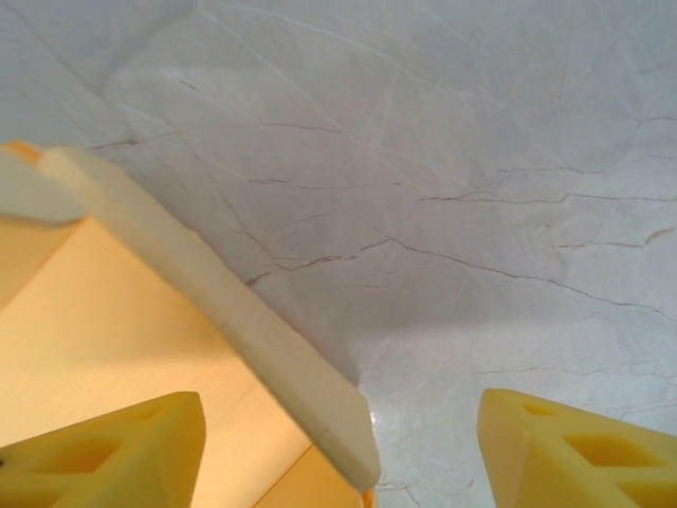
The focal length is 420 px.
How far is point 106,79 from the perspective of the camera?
4.65 inches

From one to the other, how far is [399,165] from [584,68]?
69mm

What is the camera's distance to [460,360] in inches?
5.51

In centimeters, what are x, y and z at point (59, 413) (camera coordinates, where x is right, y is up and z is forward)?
(-8.4, -4.8, 12.6)

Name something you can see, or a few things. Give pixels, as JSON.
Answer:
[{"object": "box wall", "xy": [221, 318]}]

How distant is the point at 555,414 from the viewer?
0.076 meters

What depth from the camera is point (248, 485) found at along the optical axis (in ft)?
0.446

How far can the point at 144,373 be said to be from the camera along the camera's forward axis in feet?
0.419

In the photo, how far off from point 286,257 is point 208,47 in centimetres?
6.6

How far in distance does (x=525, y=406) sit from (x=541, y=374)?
75 mm

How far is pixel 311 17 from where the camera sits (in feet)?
0.402

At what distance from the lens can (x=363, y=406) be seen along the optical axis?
0.425 feet

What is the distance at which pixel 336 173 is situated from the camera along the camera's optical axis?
0.128 meters

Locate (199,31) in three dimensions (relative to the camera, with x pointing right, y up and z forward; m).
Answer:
(-0.039, 0.065, 0.119)

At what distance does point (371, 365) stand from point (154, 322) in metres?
0.070

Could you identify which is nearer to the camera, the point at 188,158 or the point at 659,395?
the point at 188,158

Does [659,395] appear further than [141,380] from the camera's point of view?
Yes
